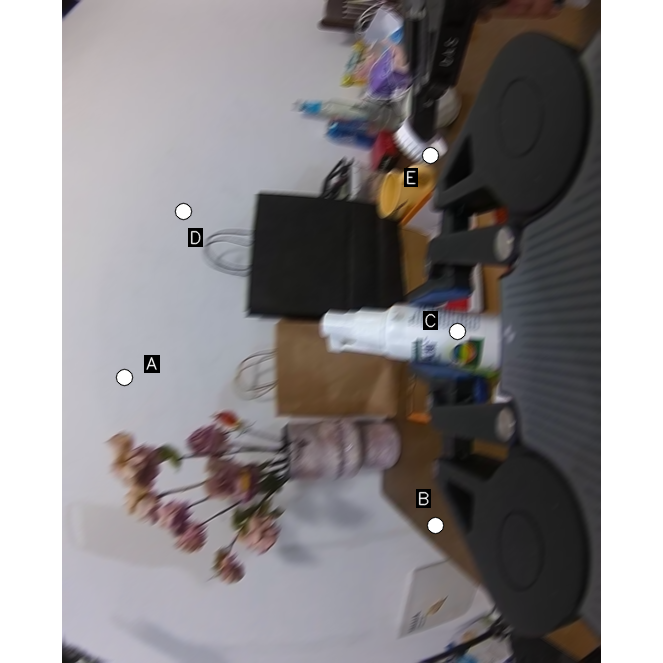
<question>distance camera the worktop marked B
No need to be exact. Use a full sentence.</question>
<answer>The distance between the camera and the worktop marked B comes out to 46 centimeters.</answer>
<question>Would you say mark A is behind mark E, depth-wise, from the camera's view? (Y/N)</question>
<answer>Y.</answer>
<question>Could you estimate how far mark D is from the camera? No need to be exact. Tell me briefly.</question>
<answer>Mark D appears at a camera distance of 63 centimeters.</answer>
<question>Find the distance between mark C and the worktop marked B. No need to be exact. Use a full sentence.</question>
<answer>From mark C to the worktop marked B it is 50 centimeters.</answer>
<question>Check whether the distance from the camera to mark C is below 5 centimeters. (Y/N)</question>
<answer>N.</answer>
